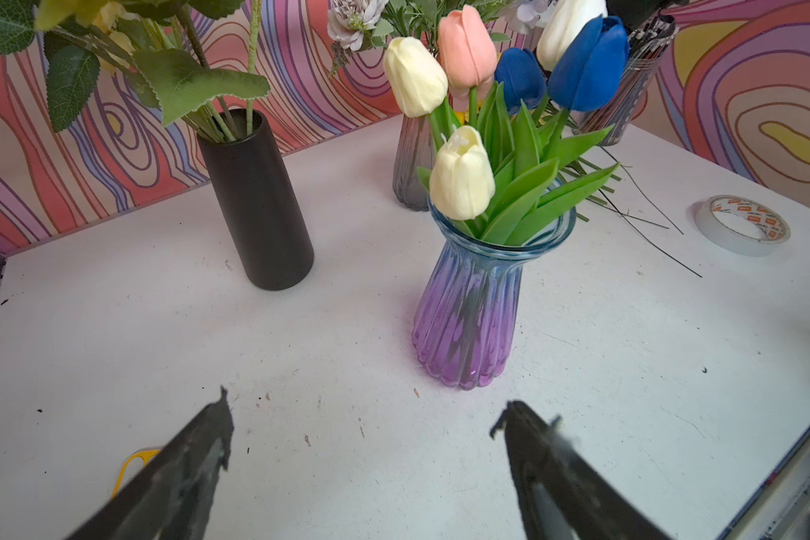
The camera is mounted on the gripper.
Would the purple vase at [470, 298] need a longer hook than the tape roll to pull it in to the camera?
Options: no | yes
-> no
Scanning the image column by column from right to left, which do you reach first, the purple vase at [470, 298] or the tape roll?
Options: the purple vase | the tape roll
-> the tape roll
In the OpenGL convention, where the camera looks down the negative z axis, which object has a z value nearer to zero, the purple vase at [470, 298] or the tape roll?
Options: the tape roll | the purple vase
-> the purple vase
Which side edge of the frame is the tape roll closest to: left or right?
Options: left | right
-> right
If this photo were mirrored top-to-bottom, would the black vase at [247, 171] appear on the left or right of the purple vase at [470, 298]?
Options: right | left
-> left
